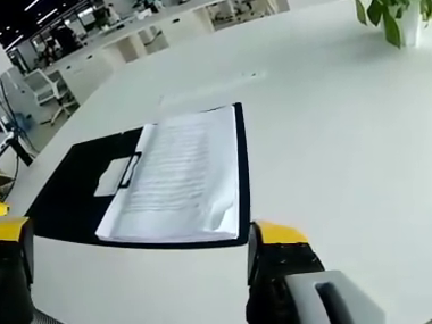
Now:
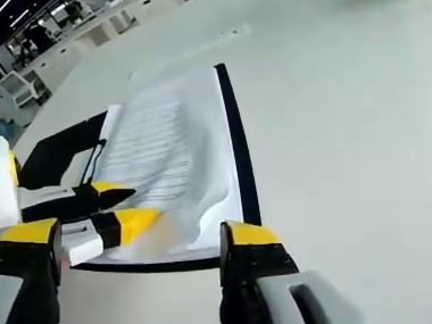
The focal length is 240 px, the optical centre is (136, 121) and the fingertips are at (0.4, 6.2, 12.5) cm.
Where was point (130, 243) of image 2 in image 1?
[158, 229]
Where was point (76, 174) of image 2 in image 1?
[115, 176]
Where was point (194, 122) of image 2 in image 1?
[213, 148]
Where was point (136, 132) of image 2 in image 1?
[166, 149]
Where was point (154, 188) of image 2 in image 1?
[178, 193]
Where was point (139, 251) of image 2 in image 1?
[164, 234]
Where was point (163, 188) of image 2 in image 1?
[186, 193]
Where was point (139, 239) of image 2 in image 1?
[165, 226]
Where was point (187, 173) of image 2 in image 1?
[204, 184]
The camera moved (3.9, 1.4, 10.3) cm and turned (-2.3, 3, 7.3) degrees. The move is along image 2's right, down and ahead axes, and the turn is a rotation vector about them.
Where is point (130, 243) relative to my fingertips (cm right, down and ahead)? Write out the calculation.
Same point in image 1: (158, 229)
Lens distortion: too large to triangulate
Depth by eye ≈ 20.7 cm
Right of the camera ≈ -0.6 cm
Down from the camera ≈ 11.7 cm
From the fingertips = (right, down, depth) - fingertips = (-0.6, 11.7, 20.7) - (0.4, 6.2, 12.5) = (-1.0, 5.5, 8.2) cm
Would closing now pinch that exact spot? no
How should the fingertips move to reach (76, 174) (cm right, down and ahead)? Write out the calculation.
Same point in image 1: (115, 176)
Lens distortion: too large to triangulate
Depth by eye ≈ 37.0 cm
Right of the camera ≈ -9.5 cm
Down from the camera ≈ 8.6 cm
From the fingertips = (right, down, depth) - fingertips = (-9.5, 8.6, 37.0) - (0.4, 6.2, 12.5) = (-9.9, 2.4, 24.5) cm
Would closing now pinch that exact spot? no
